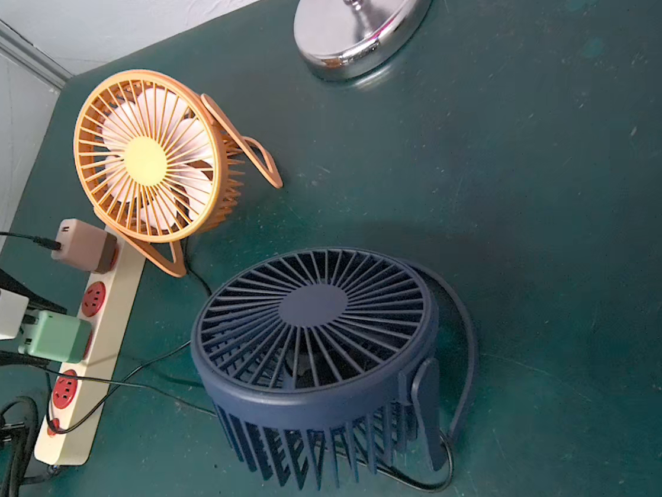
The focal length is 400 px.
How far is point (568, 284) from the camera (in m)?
0.251
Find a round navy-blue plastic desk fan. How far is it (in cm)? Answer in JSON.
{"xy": [315, 333], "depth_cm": 19.9}
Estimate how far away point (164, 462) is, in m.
0.361
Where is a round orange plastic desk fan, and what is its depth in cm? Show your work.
Location: (161, 148)
Endpoints: (106, 224), (217, 105)
Span in pixels = sqrt((217 - 106)**2 + (224 - 105)**2) = 163 px
Physical span ~ 14.0 cm
Depth = focal length * physical span / span in pixels = 400 * 14.0 / 163 = 34.4 cm
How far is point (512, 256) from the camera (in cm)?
27.2
